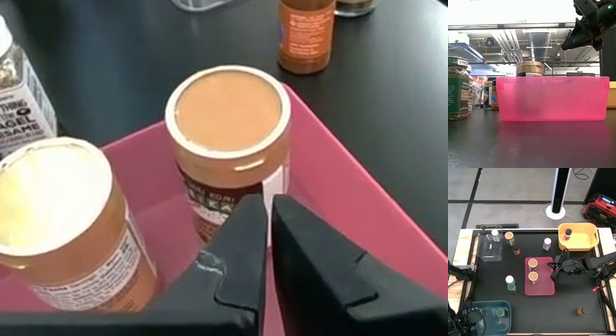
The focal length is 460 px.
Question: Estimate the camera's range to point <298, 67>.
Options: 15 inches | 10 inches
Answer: 15 inches

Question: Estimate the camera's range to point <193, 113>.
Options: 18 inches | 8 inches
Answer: 8 inches

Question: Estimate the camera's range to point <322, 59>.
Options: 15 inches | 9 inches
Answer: 15 inches

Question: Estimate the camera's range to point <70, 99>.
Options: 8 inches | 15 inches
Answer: 15 inches

